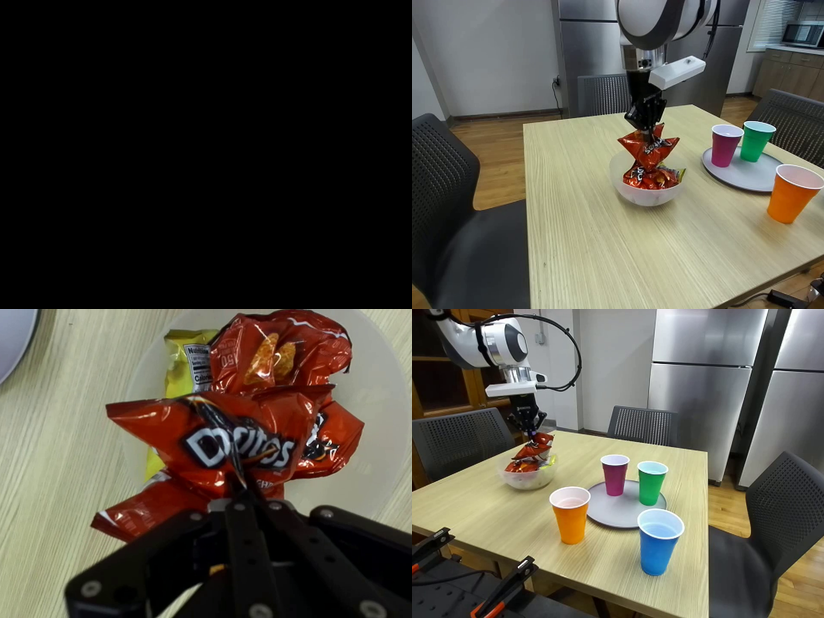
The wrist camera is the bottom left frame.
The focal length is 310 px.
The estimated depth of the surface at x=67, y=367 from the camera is 30.5 cm.
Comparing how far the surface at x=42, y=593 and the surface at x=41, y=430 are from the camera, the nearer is the surface at x=41, y=430.
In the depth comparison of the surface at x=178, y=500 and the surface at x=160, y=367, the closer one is the surface at x=178, y=500.
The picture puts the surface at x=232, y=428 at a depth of 14.3 cm.
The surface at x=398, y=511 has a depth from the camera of 32.8 cm.
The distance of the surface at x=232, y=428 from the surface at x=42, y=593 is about 36.2 cm.
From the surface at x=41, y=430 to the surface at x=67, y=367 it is 7.3 cm.
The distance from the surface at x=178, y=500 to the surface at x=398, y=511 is 26.8 cm.
